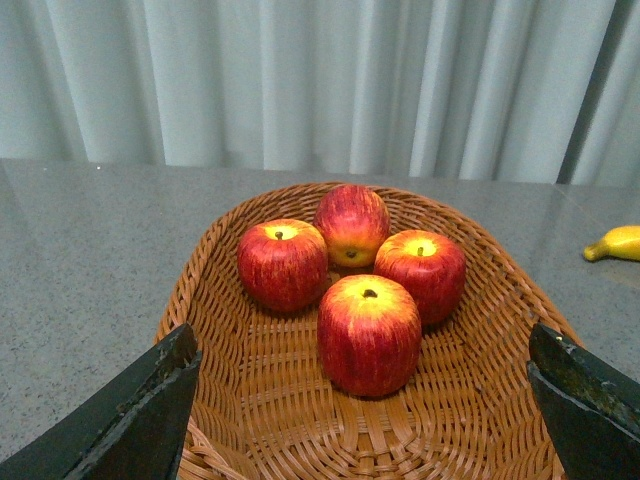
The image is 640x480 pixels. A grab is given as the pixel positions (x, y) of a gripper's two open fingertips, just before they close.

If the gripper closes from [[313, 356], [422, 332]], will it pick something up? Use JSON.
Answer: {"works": true}

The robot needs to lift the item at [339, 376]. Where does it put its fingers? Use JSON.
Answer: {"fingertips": [[301, 327], [436, 346]]}

